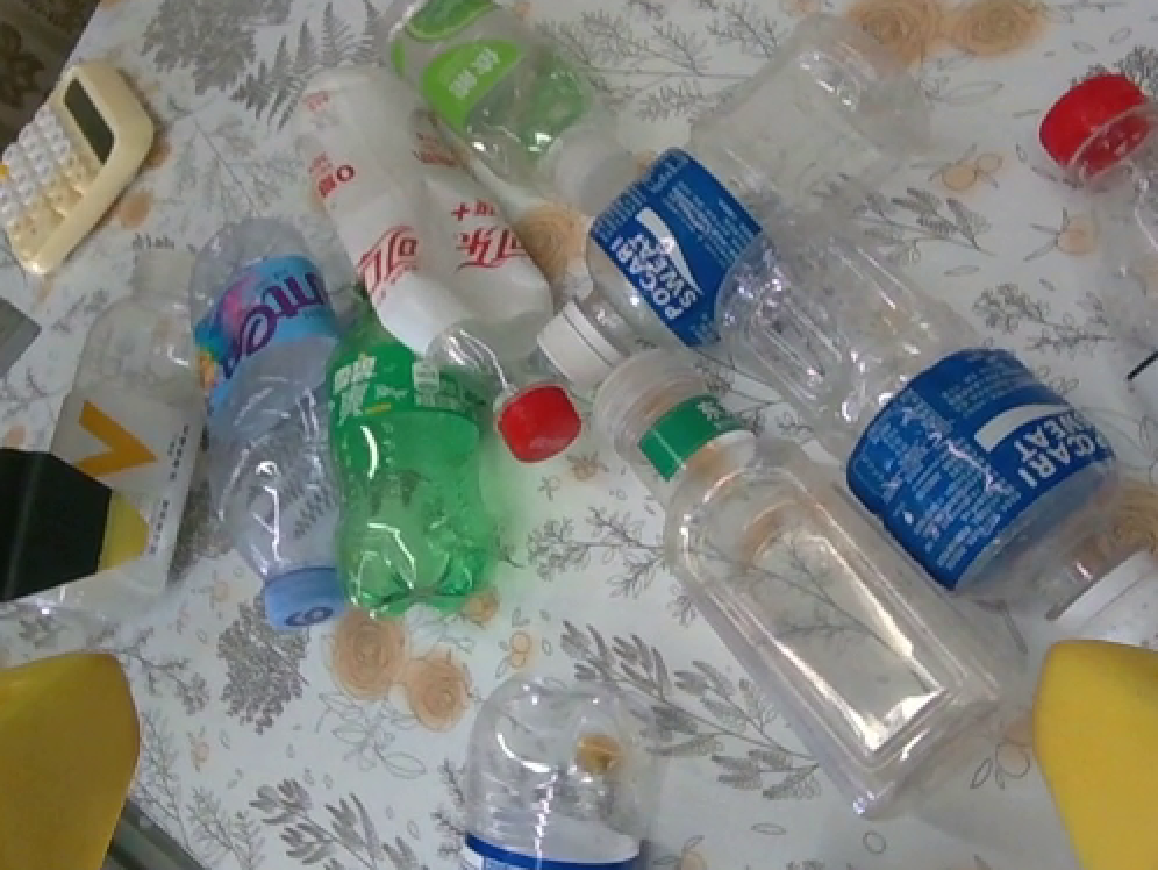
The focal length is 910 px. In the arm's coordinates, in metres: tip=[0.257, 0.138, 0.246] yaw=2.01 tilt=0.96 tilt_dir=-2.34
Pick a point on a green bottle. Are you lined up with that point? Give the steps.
Green bottle: pixel (419, 538)
Spot straight below the gripper: (887, 730)
Gap right in the picture ~ -0.158 m
Gap up in the picture ~ 0.071 m
Picture right, in the arm's axes = (cos(yaw), sin(yaw)) = (cos(2.01), sin(2.01)) = (-0.425, 0.905)
Picture up, in the arm's axes = (-sin(yaw), cos(yaw)) = (-0.905, -0.425)
Move = gap right * picture right + gap up * picture up = -0.158 * (-0.425, 0.905) + 0.071 * (-0.905, -0.425) = (0.003, -0.173) m
Goal = tip + move = (0.257, 0.138) + (0.003, -0.173) = (0.260, -0.035) m
Length of the move = sqrt(0.003**2 + (-0.173)**2) = 0.173 m
Lined up (within 0.02 m)? 0.173 >= 0.02, so no
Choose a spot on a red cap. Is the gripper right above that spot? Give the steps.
Red cap: pixel (1087, 131)
Spot straight below the gripper: (887, 730)
Gap right in the picture ~ 0.086 m
Gap up in the picture ~ 0.173 m
Picture right, in the arm's axes = (cos(yaw), sin(yaw)) = (cos(2.01), sin(2.01)) = (-0.425, 0.905)
Picture up, in the arm's axes = (-sin(yaw), cos(yaw)) = (-0.905, -0.425)
Move = gap right * picture right + gap up * picture up = 0.086 * (-0.425, 0.905) + 0.173 * (-0.905, -0.425) = (-0.193, 0.004) m
Goal = tip + move = (0.257, 0.138) + (-0.193, 0.004) = (0.064, 0.142) m
Length of the move = sqrt((-0.193)**2 + 0.004**2) = 0.193 m
Lined up (within 0.02 m)? 0.193 >= 0.02, so no
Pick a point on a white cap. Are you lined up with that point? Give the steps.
White cap: pixel (570, 340)
Spot straight below the gripper: (887, 730)
Gap right in the picture ~ -0.096 m
Gap up in the picture ~ 0.138 m
Picture right, in the arm's axes = (cos(yaw), sin(yaw)) = (cos(2.01), sin(2.01)) = (-0.425, 0.905)
Picture up, in the arm's axes = (-sin(yaw), cos(yaw)) = (-0.905, -0.425)
Move = gap right * picture right + gap up * picture up = -0.096 * (-0.425, 0.905) + 0.138 * (-0.905, -0.425) = (-0.084, -0.146) m
Goal = tip + move = (0.257, 0.138) + (-0.084, -0.146) = (0.173, -0.008) m
Length of the move = sqrt((-0.084)**2 + (-0.146)**2) = 0.168 m
Lined up (within 0.02 m)? 0.168 >= 0.02, so no
